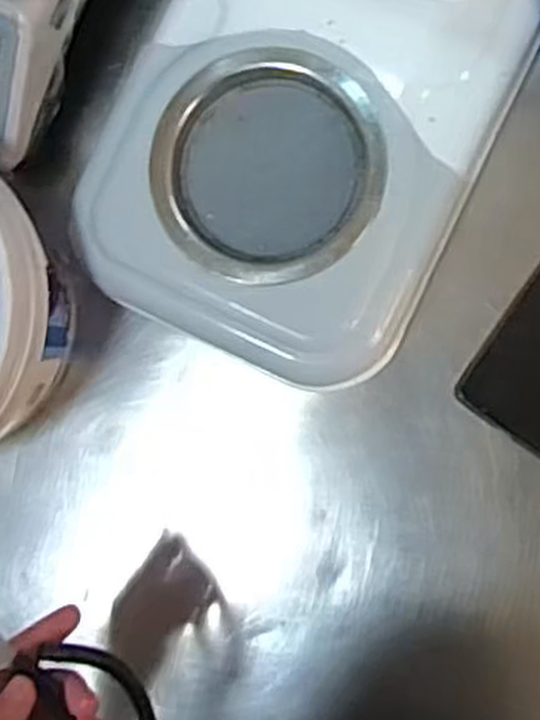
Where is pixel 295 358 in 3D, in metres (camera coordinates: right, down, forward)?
(0.016, -0.002, 0.532)

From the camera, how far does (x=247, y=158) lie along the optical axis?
529 mm

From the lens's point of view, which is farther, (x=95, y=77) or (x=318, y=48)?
(x=95, y=77)

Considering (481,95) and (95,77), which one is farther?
(95,77)

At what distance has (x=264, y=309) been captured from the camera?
1.734 ft

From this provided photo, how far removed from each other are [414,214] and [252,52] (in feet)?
0.451

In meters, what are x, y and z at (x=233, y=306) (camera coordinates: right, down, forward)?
(-0.022, -0.033, 0.531)

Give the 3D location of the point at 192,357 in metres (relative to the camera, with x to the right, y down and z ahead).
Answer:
(-0.050, -0.003, 0.571)

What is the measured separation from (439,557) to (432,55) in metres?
0.298

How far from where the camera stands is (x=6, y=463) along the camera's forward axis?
59.0 centimetres

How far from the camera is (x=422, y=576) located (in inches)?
21.70

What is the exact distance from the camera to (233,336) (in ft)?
1.753

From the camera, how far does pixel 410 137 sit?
500mm

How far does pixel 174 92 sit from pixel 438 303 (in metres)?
0.206

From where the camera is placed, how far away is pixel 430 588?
550 mm

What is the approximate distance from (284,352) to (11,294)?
6.35 inches

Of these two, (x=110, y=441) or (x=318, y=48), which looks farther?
(x=110, y=441)

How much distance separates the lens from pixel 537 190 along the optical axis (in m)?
0.530

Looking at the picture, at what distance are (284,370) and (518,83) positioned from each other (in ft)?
0.726

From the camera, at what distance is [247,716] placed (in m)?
0.559

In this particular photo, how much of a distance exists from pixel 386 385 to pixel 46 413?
221 millimetres
